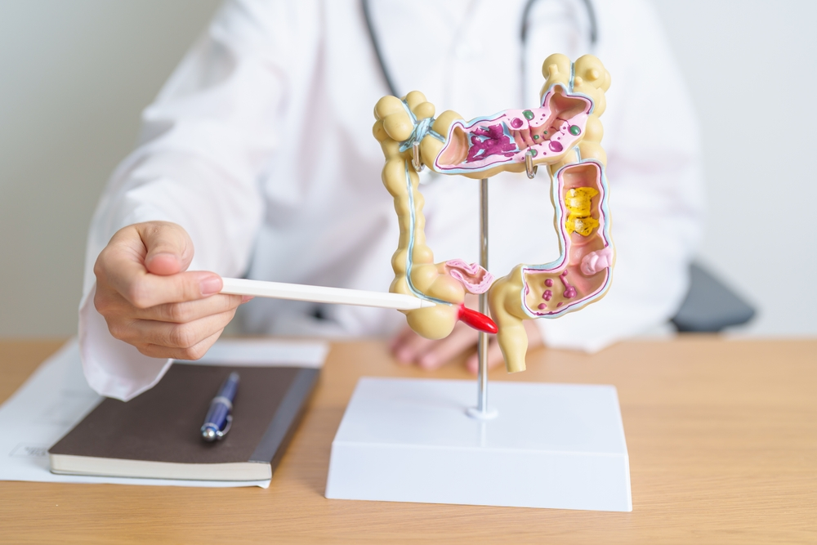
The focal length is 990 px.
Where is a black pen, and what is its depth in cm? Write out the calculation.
Location: (220, 410)
Edge pixels: (209, 440), (234, 372)
Span in pixels = √((234 − 209)² + (440 − 372)²) = 72 px
True span ≈ 4.6 cm
Depth = focal length × true span / span in pixels = 990 × 4.6 / 72 = 63.2 cm
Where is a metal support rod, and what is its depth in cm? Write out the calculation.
Location: (483, 302)
Edge pixels: (483, 178), (483, 415)
Span in pixels = 415 − 178 = 237 px
True span ≈ 14.3 cm
Depth = focal length × true span / span in pixels = 990 × 14.3 / 237 = 59.7 cm
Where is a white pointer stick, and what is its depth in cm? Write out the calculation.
Location: (323, 294)
Edge pixels: (221, 288), (434, 304)
Span in pixels = √((434 − 221)² + (304 − 288)²) = 214 px
True span ≈ 11.4 cm
Depth = focal length × true span / span in pixels = 990 × 11.4 / 214 = 52.7 cm
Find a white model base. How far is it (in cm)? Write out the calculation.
Location: (483, 451)
Edge pixels: (333, 441), (625, 451)
Span in pixels = √((625 − 333)² + (451 − 441)²) = 292 px
True span ≈ 16.9 cm
Depth = focal length × true span / span in pixels = 990 × 16.9 / 292 = 57.3 cm
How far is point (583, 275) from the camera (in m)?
0.54
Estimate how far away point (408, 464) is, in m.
0.57
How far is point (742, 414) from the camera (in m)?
0.66
